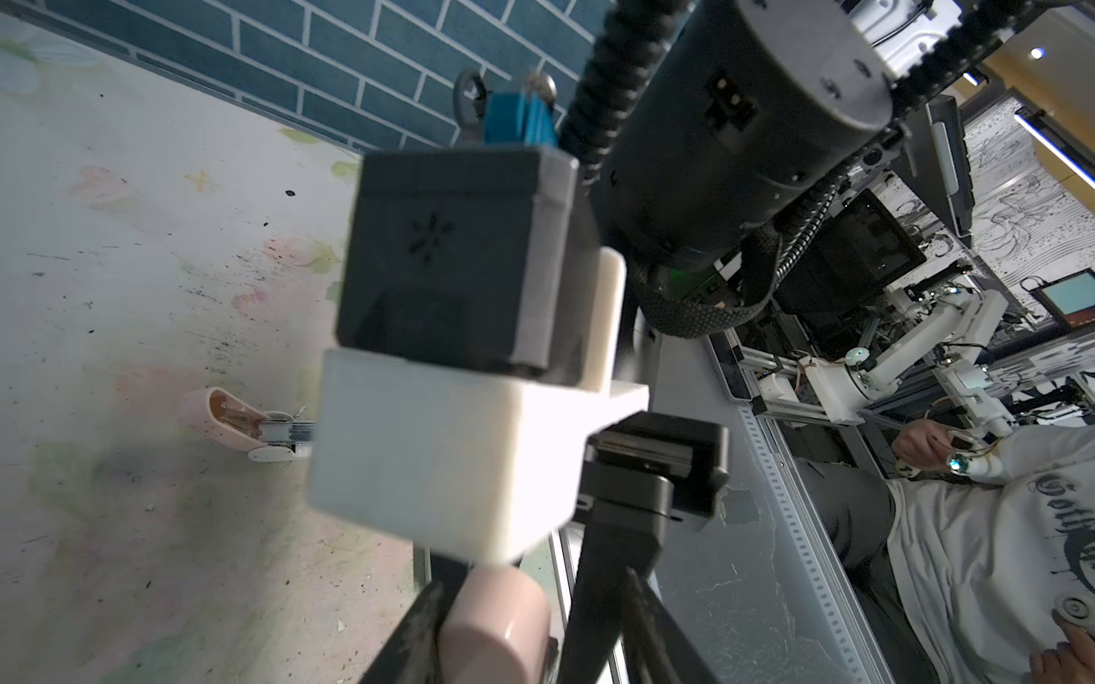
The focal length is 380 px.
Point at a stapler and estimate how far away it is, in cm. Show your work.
Pixel: (497, 627)
Edges: (443, 624), (549, 624)
Size in the image = 549 − 443 = 106 px
Real size ≈ 2.3 cm
Depth = focal length × real size ÷ size in the image = 380 × 2.3 ÷ 106 = 8.2 cm
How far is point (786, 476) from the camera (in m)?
0.721
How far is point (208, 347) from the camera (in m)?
0.296
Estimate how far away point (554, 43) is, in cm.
45.9
